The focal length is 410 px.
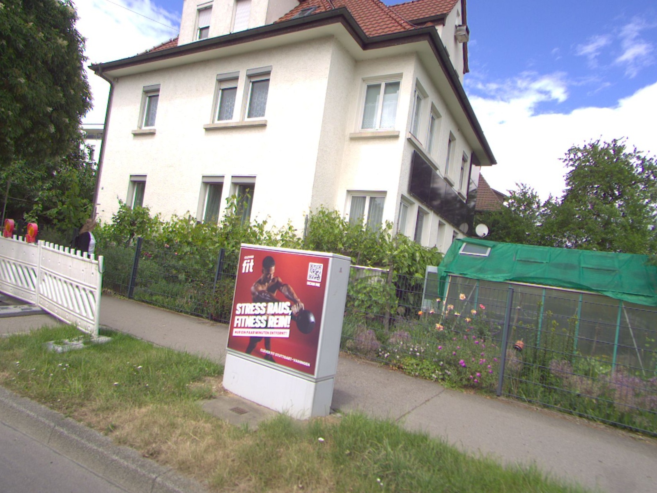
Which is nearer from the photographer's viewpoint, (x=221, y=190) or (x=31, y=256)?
(x=31, y=256)

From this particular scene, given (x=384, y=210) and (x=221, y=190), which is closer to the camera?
(x=384, y=210)

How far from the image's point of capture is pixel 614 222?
1903cm

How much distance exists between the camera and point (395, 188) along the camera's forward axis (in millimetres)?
10838

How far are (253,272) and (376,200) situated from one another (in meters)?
7.76

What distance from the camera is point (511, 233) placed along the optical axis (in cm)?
2098

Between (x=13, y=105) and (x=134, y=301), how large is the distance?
4071 millimetres

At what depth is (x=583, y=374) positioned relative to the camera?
600cm

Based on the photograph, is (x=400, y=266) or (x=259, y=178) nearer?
(x=400, y=266)

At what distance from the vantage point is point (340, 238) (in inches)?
429

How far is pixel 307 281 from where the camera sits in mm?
3537

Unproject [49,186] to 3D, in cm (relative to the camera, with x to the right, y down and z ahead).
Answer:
(-1081, -224, 1591)

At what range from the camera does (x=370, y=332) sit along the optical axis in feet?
23.4

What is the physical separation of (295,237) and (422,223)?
176 inches

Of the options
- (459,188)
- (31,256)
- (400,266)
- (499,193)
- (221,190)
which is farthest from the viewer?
(499,193)

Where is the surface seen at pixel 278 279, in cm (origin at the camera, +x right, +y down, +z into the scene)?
(-46, 30, 371)

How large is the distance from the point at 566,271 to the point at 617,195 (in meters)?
14.0

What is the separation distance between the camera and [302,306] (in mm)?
3520

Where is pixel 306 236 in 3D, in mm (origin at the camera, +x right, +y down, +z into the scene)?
(-565, -247, 10230)

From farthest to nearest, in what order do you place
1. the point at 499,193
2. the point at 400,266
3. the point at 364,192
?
1. the point at 499,193
2. the point at 364,192
3. the point at 400,266

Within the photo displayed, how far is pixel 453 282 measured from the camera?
9043mm

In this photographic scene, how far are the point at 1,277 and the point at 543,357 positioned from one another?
28.9 feet

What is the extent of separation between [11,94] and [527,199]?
21.2m
